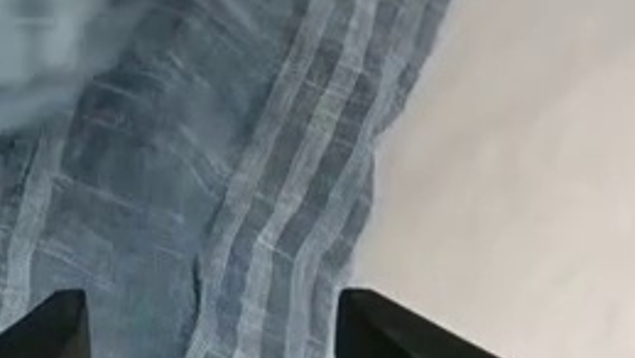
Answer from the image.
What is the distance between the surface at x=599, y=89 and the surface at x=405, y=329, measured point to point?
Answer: 26.7 cm
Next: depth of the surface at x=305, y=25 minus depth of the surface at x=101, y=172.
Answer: 4.6 cm
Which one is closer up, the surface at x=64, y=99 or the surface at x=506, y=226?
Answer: the surface at x=64, y=99
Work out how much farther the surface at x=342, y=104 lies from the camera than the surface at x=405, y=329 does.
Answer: 18.2 cm
